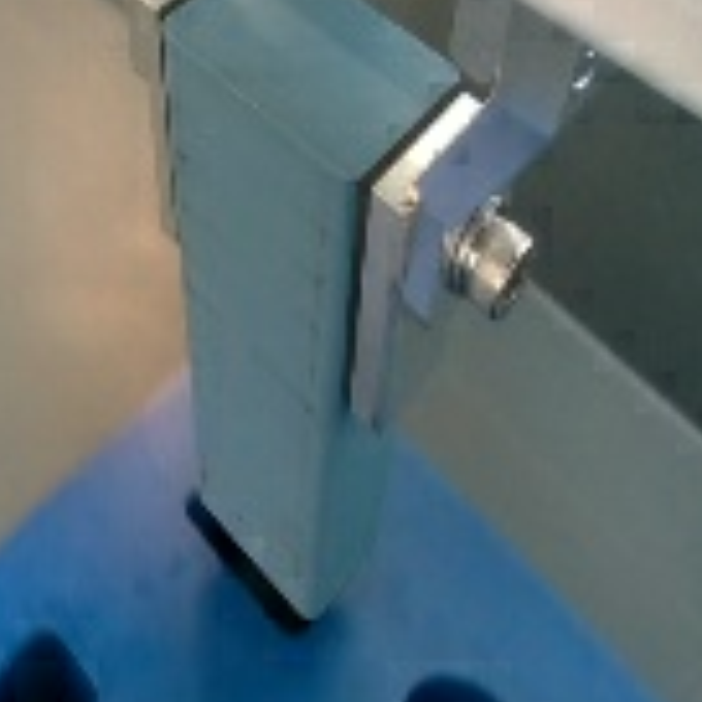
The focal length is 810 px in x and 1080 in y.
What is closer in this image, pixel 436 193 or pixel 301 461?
pixel 436 193

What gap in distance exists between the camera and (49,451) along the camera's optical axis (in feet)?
0.91

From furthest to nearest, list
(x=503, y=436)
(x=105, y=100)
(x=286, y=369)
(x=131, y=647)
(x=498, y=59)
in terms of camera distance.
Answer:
(x=105, y=100)
(x=503, y=436)
(x=131, y=647)
(x=286, y=369)
(x=498, y=59)

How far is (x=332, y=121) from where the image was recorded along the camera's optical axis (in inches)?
4.46

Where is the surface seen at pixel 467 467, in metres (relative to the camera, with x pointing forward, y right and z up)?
(0.302, 0.042, -0.032)

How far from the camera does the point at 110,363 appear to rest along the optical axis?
0.982 feet

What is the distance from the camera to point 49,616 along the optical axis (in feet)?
0.64

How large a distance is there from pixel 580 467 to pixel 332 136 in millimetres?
223

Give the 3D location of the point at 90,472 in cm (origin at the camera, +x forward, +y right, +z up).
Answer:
(21.9, -7.3, -2.5)

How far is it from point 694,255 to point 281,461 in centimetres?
20.9

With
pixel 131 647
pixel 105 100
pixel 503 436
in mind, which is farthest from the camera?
pixel 105 100

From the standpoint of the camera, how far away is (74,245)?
0.33m

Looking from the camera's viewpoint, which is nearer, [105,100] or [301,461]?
[301,461]

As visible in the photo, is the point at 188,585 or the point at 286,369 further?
the point at 188,585

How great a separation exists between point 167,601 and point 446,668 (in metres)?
0.07

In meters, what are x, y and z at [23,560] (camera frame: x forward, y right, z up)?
(0.203, -0.087, -0.041)

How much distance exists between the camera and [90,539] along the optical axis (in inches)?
8.21

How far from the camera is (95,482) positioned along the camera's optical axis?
218 mm

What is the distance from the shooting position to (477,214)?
4.42 inches

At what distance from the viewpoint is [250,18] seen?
12.1 centimetres

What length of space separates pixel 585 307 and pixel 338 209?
249 mm

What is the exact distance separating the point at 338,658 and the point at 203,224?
0.338 ft

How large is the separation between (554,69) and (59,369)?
23.5 centimetres
